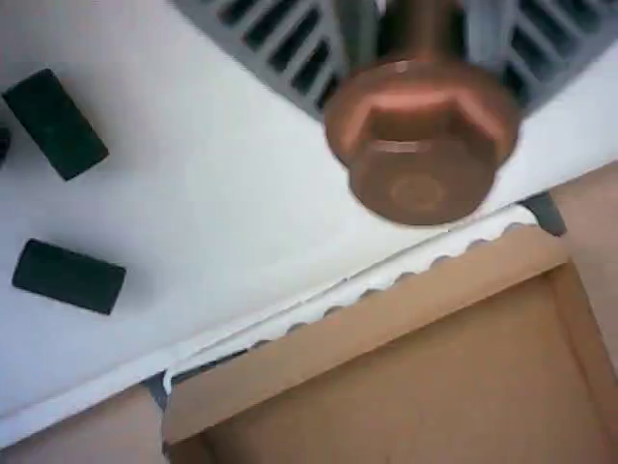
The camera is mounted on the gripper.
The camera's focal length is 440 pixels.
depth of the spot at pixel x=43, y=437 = 0.31 meters
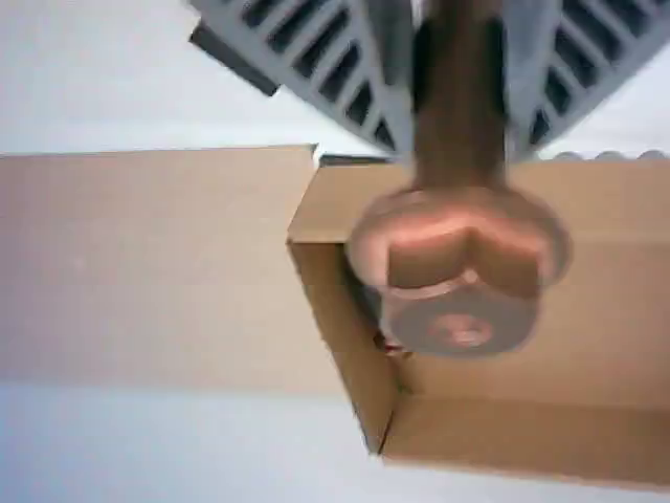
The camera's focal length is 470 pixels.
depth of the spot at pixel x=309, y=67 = 0.08 meters
